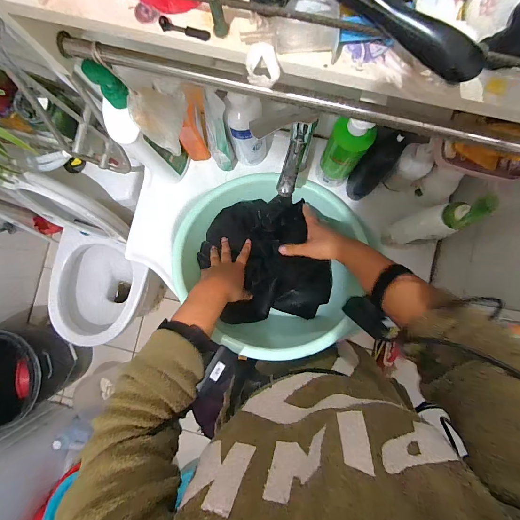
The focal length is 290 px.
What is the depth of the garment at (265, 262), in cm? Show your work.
Opposite edges: (197, 261), (330, 262)
Physical size ≈ 27.5 cm
Size in pixels = √((330 − 197)² + (262 − 261)²) = 133 px
Depth = focal length × physical size / size in pixels = 290 × 27.5 / 133 = 60.0 cm
